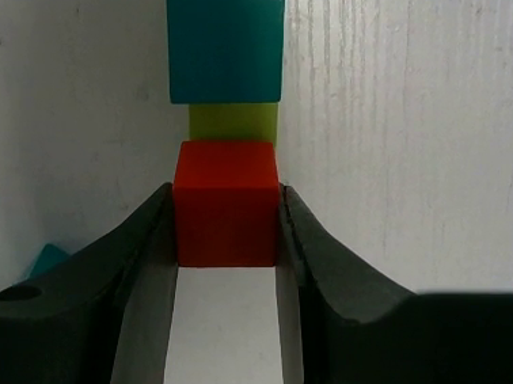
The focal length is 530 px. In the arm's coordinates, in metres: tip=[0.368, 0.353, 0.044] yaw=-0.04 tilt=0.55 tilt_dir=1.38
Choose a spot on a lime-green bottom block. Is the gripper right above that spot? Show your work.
Lime-green bottom block: at (253, 121)
Going straight down, the gripper lands at: (228, 198)
Error right in the image ≈ 0.007 m
Error up in the image ≈ 0.020 m
Image right, in the arm's axes = (cos(yaw), sin(yaw)) = (cos(-0.04), sin(-0.04)) = (0.999, -0.040)
Image up, in the arm's axes = (-sin(yaw), cos(yaw)) = (0.040, 0.999)
Move = error right × image right + error up × image up = 0.007 × (0.999, -0.040) + 0.020 × (0.040, 0.999) = (0.008, 0.020) m
New position = tip + move = (0.368, 0.353) + (0.008, 0.020) = (0.376, 0.373) m
Distance to move = √(0.008² + 0.020²) = 0.022 m
Lined up (within 0.02 m)? 0.022 ≥ 0.02, so no
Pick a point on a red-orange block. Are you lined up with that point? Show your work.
Red-orange block: at (225, 186)
Going straight down, the gripper lands at: (228, 198)
Error right in the image ≈ -0.001 m
Error up in the image ≈ 0.012 m
Image right, in the arm's axes = (cos(yaw), sin(yaw)) = (cos(-0.04), sin(-0.04)) = (0.999, -0.040)
Image up, in the arm's axes = (-sin(yaw), cos(yaw)) = (0.040, 0.999)
Move = error right × image right + error up × image up = -0.001 × (0.999, -0.040) + 0.012 × (0.040, 0.999) = (-0.001, 0.012) m
New position = tip + move = (0.368, 0.353) + (-0.001, 0.012) = (0.367, 0.365) m
Distance to move = √((-0.001)² + 0.012²) = 0.012 m
Lined up (within 0.02 m)? 0.012 < 0.02, so yes
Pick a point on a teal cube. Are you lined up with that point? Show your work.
Teal cube: at (225, 23)
Going straight down, the gripper lands at: (228, 198)
Error right in the image ≈ -0.002 m
Error up in the image ≈ 0.051 m
Image right, in the arm's axes = (cos(yaw), sin(yaw)) = (cos(-0.04), sin(-0.04)) = (0.999, -0.040)
Image up, in the arm's axes = (-sin(yaw), cos(yaw)) = (0.040, 0.999)
Move = error right × image right + error up × image up = -0.002 × (0.999, -0.040) + 0.051 × (0.040, 0.999) = (0.000, 0.051) m
New position = tip + move = (0.368, 0.353) + (0.000, 0.051) = (0.368, 0.404) m
Distance to move = √(0.000² + 0.051²) = 0.051 m
Lined up (within 0.02 m)? 0.051 ≥ 0.02, so no
